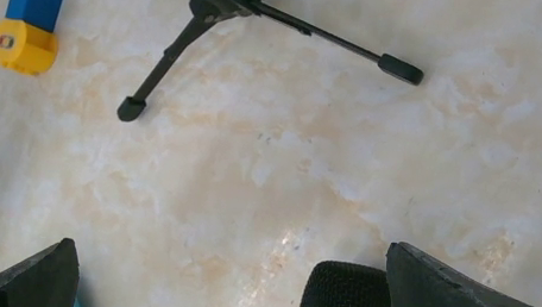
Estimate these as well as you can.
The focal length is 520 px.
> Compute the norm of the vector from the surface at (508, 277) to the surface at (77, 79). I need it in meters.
0.360 m
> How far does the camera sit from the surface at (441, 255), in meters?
0.245 m
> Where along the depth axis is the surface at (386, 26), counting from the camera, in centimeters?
28.6 cm
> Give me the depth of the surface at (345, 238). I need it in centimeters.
27.4 cm
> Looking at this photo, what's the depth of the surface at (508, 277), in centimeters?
22.8 cm
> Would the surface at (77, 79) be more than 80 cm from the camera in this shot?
no
